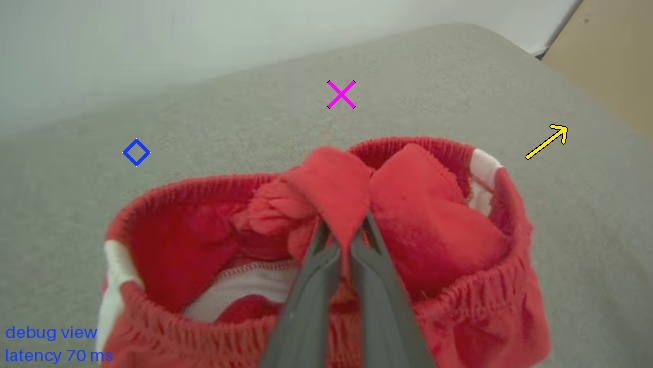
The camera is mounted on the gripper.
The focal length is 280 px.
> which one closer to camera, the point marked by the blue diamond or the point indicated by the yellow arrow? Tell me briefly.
Should be the point marked by the blue diamond.
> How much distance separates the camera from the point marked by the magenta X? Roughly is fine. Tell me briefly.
Looks like 272 millimeters.
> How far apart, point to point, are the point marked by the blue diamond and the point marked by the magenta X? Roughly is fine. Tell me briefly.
That's roughly 176 millimeters.
